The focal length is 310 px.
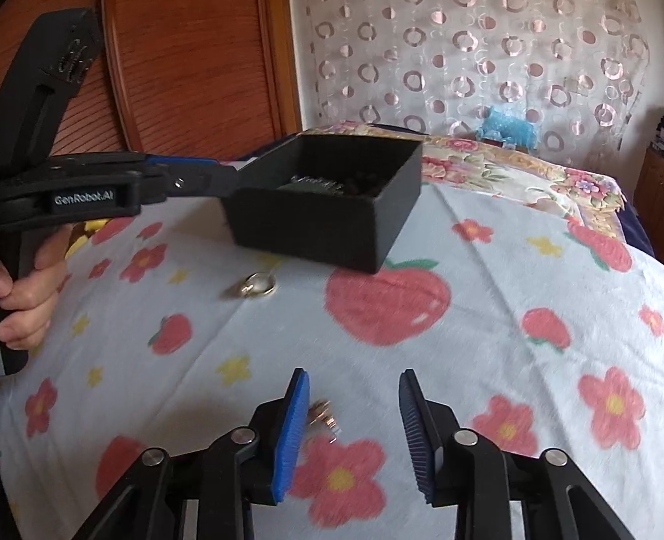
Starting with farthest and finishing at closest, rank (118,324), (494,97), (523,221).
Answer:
(494,97), (523,221), (118,324)

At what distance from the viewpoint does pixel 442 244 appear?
22.3cm

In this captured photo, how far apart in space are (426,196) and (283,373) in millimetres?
215

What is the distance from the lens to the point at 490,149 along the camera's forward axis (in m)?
1.13

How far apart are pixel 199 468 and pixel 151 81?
106.9cm

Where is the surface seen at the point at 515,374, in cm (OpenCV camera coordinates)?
(9.6, 5.3, 13.3)

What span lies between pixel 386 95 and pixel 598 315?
211.0 centimetres

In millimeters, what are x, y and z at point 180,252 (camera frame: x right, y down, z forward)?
(-140, -19, 260)

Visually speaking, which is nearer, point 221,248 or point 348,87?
point 221,248

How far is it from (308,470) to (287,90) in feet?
7.73

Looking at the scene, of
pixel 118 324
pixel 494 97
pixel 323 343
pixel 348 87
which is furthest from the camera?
pixel 348 87

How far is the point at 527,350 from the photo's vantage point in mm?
143

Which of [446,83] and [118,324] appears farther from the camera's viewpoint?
[446,83]

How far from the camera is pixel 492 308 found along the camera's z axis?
0.557ft

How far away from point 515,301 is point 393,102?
2083mm

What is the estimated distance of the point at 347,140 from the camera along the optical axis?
278mm

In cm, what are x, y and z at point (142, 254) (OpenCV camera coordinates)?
(-19.5, -2.1, 27.2)

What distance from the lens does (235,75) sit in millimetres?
1000

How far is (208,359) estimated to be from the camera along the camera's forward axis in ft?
0.54

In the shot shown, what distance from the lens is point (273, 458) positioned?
6.7cm

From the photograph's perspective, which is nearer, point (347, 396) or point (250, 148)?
point (347, 396)

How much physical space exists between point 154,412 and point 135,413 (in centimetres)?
1.6

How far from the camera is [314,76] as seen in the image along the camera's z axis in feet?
6.48
